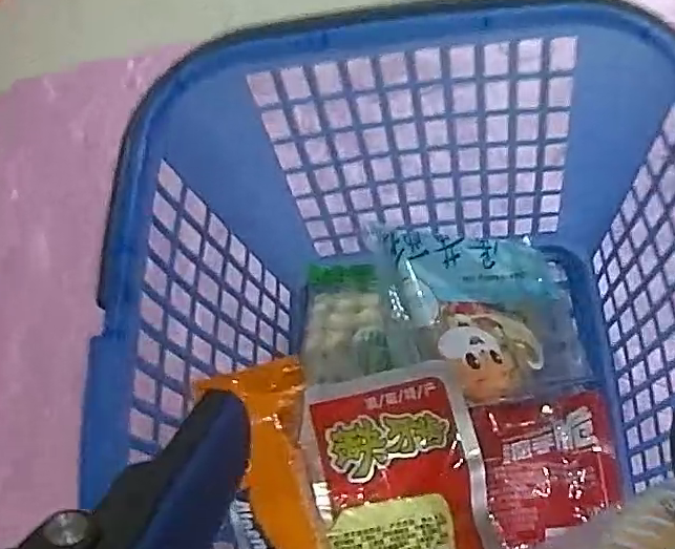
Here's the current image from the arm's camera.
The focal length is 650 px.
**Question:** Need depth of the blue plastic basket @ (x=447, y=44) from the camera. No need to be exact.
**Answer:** roughly 18 centimeters

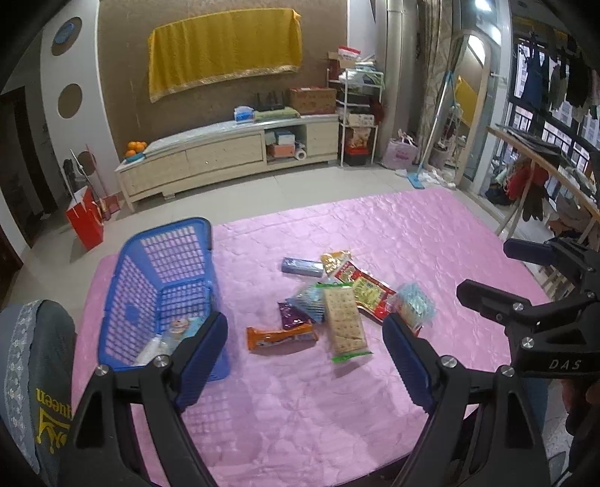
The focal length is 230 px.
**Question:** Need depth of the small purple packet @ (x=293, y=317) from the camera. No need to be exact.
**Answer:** roughly 35 centimeters

